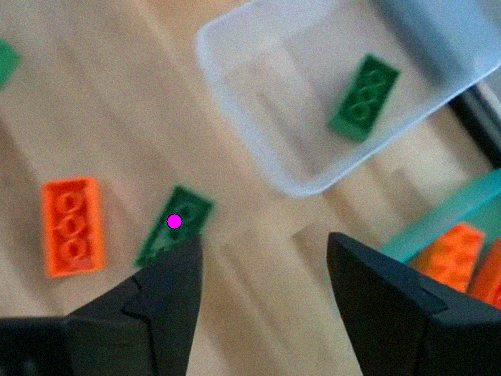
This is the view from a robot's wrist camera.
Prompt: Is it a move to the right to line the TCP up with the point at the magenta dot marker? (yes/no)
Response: No.

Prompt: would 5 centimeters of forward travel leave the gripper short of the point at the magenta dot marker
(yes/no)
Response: Yes.

